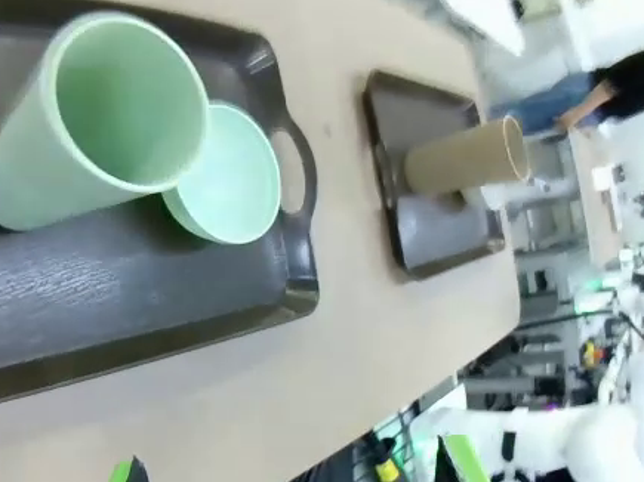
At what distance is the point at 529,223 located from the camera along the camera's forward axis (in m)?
3.988

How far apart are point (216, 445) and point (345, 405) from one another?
0.607 feet

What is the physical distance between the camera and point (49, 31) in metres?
0.361

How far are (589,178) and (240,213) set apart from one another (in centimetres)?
208.6

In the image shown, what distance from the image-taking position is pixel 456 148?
0.684 metres

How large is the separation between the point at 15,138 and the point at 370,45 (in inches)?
23.90

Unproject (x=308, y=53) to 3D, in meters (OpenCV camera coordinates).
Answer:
(-0.013, -0.226, 0.623)

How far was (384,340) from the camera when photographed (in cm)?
65.3

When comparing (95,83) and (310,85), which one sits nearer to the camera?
(95,83)

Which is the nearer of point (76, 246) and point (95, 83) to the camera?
point (95, 83)

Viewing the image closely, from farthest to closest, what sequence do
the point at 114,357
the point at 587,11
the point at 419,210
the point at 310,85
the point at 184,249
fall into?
the point at 587,11 → the point at 419,210 → the point at 310,85 → the point at 184,249 → the point at 114,357

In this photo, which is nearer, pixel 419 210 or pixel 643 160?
pixel 419 210

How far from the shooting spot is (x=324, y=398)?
1.815 feet

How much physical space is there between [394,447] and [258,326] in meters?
0.479

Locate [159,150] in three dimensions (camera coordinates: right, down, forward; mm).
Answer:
(-88, -50, 281)

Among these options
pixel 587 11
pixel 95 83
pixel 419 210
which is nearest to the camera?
pixel 95 83

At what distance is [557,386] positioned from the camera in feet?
7.268

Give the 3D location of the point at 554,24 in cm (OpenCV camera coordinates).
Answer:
(165.1, -151.1, 332.3)

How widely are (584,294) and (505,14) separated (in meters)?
1.355

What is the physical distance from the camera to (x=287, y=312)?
499 millimetres

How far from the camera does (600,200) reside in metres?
2.234

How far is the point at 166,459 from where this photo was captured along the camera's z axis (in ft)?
1.285

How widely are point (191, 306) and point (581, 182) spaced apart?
1.906 m
